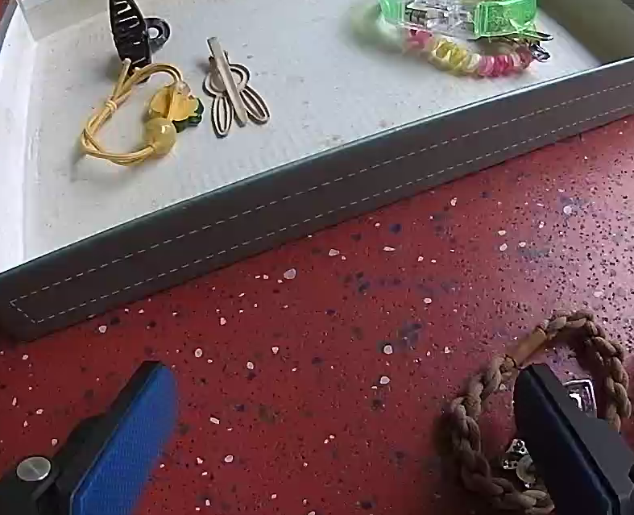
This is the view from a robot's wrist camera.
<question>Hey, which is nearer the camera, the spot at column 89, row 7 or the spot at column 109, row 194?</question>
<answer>the spot at column 109, row 194</answer>
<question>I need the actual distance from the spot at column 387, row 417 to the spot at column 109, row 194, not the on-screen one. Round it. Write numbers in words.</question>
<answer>thirteen centimetres</answer>
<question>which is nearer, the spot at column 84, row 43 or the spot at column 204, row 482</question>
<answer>the spot at column 204, row 482</answer>
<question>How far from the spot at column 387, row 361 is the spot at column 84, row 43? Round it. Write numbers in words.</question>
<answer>twenty-three centimetres</answer>
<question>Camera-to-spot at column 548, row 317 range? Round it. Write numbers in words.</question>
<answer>fourteen centimetres</answer>
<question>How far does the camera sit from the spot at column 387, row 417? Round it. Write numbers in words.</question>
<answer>thirteen centimetres</answer>
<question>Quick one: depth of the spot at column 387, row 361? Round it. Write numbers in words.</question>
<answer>fourteen centimetres</answer>
